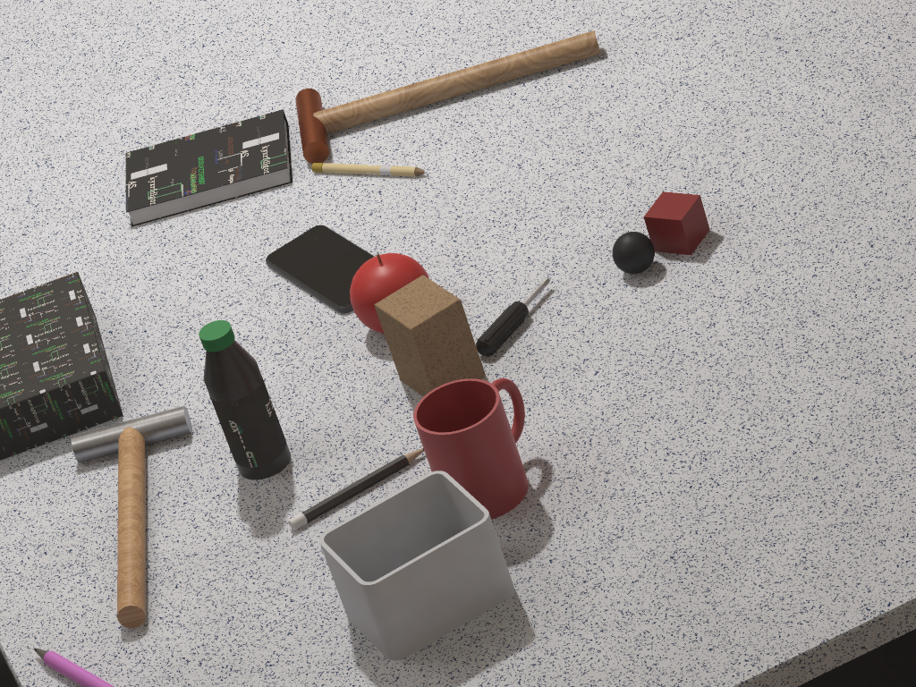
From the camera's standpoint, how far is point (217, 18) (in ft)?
13.928

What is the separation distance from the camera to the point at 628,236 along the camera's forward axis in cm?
360.5

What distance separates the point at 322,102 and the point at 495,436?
79.1cm

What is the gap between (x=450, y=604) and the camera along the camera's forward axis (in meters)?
3.253

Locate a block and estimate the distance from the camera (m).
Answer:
[676,223], 3.606 m

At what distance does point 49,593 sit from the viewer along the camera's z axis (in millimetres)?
3465

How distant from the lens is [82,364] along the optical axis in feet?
11.980

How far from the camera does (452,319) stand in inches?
138.11

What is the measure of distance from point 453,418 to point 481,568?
19.6 cm

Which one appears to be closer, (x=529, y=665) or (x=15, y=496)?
(x=529, y=665)

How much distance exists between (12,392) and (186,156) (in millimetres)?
438

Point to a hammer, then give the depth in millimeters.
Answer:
[131,495], 3510 millimeters

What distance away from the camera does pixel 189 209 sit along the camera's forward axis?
12.903ft

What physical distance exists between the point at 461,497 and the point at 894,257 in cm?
51.1

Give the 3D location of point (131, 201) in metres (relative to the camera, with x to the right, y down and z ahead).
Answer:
(-0.334, -0.145, 3.941)

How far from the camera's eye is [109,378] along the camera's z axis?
11.992ft

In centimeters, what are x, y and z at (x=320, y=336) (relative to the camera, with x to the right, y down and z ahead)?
(-13.1, -0.6, 368.2)

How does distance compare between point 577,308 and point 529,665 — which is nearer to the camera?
point 529,665

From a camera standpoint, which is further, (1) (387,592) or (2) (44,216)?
(2) (44,216)
